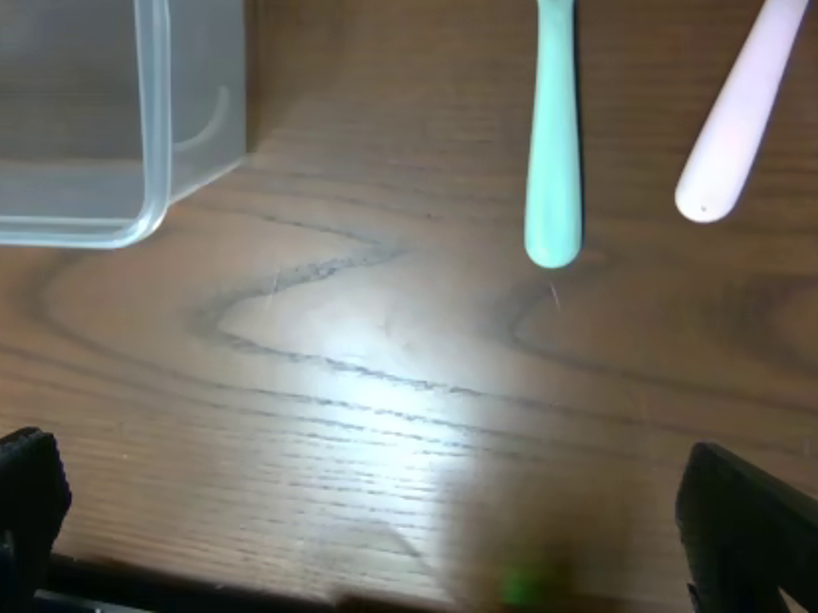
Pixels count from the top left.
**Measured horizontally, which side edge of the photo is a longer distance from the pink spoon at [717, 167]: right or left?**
left

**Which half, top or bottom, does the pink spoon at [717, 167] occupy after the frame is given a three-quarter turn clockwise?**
top

